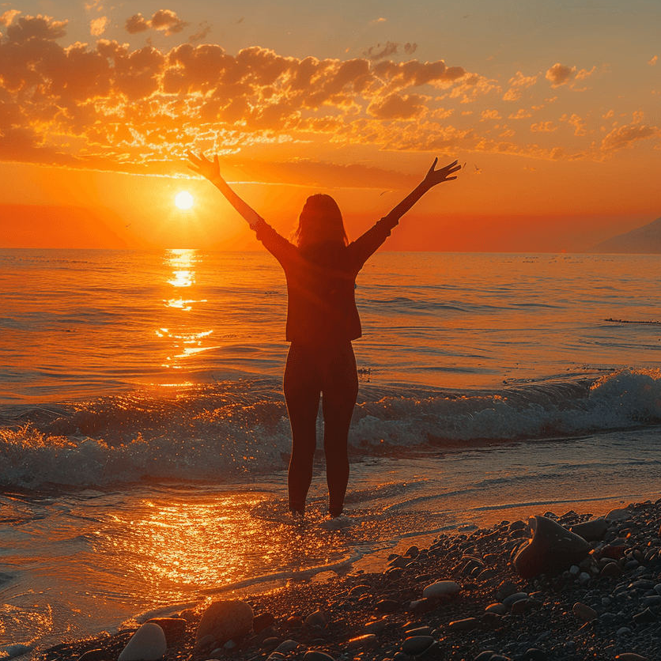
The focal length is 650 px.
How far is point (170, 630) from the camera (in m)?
4.012
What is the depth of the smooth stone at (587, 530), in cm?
466.8
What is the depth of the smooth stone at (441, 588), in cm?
408.6
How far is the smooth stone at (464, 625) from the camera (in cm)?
359.2
